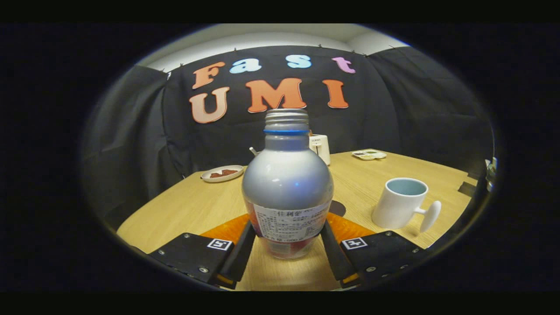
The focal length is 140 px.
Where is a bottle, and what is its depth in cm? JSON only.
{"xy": [286, 185], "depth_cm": 7.6}
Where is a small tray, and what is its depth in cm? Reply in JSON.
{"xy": [376, 153], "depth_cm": 54.7}
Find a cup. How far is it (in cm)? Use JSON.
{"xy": [401, 189], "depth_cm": 15.3}
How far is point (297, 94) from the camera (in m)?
0.656
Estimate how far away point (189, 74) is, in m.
0.601
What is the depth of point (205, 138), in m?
0.727
